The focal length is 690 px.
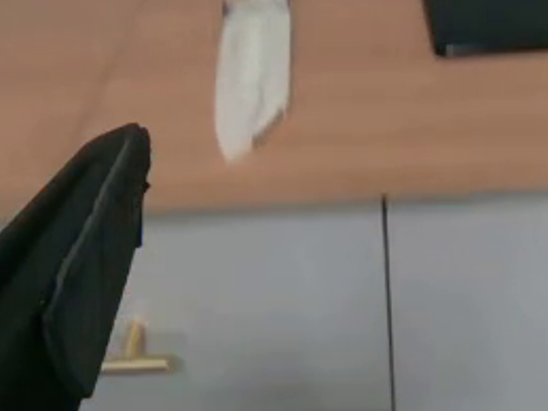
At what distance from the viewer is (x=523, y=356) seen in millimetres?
506

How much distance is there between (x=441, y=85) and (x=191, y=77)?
13.8 cm

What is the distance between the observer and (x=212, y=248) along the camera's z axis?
410 millimetres

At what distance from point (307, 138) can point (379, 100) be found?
4.6 cm

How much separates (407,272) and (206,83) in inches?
6.59

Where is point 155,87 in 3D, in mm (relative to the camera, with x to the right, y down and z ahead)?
(-64, -65, 389)

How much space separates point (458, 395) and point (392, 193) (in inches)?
10.50

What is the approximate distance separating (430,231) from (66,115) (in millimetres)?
210

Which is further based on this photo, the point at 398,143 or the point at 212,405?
the point at 212,405

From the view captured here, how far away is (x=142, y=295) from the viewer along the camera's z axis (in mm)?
443

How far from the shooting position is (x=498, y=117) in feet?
1.122

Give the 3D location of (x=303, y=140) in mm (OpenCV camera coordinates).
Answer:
(16, -32, 345)

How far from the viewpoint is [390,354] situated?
50.3 cm

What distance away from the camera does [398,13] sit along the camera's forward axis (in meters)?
0.419

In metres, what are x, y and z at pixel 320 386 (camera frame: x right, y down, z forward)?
(0.037, 0.136, 0.533)

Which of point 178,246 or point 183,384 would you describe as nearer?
point 178,246

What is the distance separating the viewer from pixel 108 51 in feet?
1.383

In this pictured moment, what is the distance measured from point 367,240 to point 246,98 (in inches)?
4.45

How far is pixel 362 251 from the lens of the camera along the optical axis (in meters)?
0.412

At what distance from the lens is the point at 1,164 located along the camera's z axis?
1.171 feet

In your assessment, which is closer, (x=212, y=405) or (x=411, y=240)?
(x=411, y=240)
